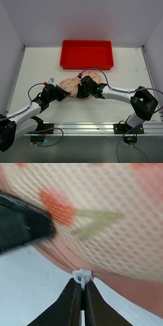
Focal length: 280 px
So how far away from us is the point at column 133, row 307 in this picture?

20.6cm

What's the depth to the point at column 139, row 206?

10.7cm

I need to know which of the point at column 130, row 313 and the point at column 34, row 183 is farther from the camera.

the point at column 130, row 313

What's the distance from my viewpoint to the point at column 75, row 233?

12.4cm

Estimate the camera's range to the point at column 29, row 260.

24.5cm

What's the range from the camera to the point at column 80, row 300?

11.8cm

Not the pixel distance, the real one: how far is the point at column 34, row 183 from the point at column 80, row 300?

5.6cm

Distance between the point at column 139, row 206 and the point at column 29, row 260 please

15.6cm

